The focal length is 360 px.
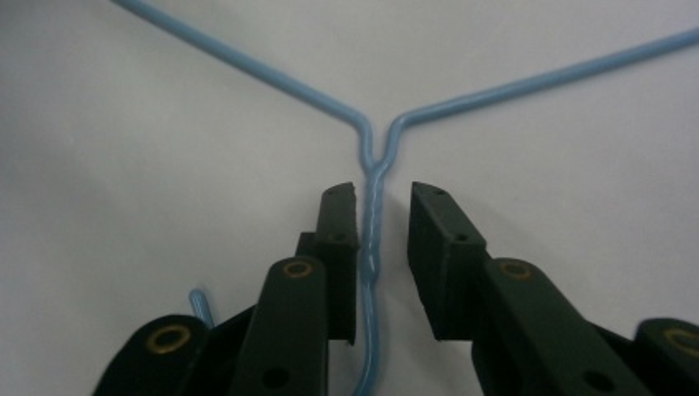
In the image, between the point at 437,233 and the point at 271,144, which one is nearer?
the point at 437,233

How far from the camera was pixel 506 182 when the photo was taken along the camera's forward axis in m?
0.117

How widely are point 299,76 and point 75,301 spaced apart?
10.6 centimetres

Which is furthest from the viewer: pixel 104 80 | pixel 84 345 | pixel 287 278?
pixel 104 80

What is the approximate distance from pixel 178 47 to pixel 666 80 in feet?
0.586

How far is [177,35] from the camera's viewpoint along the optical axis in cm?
14.0

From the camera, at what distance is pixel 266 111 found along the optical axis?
129mm

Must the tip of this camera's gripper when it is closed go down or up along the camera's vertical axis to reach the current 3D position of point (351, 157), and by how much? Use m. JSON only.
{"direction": "up", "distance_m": 0.020}

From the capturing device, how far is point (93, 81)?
137 millimetres

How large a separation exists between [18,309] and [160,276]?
0.047m

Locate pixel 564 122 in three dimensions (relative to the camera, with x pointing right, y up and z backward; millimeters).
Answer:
(74, 26, -122)

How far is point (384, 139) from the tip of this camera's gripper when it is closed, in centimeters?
2.9

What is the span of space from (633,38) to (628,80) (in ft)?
0.058

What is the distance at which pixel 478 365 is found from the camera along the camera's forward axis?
0.072m

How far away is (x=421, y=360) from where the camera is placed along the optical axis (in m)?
0.104

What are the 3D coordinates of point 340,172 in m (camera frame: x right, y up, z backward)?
(-0.003, 0.008, -0.121)

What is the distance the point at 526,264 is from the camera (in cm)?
7.1

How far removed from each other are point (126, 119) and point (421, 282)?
0.120 metres

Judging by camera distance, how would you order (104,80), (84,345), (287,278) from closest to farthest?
(287,278) → (84,345) → (104,80)

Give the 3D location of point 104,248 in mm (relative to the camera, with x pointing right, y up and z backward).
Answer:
(-81, -17, -119)

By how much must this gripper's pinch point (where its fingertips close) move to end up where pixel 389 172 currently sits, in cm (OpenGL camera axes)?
(0.5, 1.5, -0.8)

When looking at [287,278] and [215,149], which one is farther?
[215,149]

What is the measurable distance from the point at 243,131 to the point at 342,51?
0.047 m

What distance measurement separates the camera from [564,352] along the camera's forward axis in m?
0.050

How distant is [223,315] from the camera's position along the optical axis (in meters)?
0.111

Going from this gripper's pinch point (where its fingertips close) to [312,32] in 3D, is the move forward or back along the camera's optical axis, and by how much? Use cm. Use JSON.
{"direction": "forward", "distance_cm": 2.5}

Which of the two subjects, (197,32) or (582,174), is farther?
(197,32)
